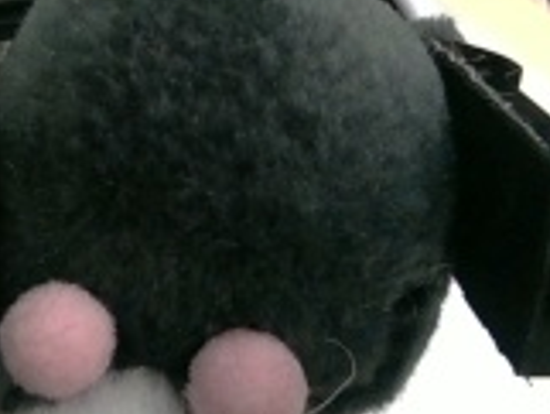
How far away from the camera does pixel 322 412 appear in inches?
3.56

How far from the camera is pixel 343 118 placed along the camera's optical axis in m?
0.08

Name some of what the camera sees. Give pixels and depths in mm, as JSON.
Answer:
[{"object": "grey plush toy", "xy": [213, 138], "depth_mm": 78}]

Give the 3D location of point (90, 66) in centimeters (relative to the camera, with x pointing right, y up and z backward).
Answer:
(-2.0, 1.5, -7.7)

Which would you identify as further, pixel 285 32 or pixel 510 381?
pixel 510 381

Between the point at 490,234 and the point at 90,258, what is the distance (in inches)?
1.87

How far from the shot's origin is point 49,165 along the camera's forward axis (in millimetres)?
80

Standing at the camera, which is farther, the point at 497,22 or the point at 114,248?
the point at 497,22

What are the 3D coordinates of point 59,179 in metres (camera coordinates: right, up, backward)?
(-0.024, 0.003, -0.080)

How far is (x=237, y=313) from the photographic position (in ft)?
0.27

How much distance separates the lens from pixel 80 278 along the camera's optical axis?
0.08 meters

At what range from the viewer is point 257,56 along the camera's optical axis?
7.8 centimetres

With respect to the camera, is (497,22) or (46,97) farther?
(497,22)

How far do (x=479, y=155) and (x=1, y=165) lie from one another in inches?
2.26

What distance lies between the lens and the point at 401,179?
87mm

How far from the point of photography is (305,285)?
0.08 m

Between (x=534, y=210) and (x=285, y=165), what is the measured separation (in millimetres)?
28

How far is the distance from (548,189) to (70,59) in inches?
2.07
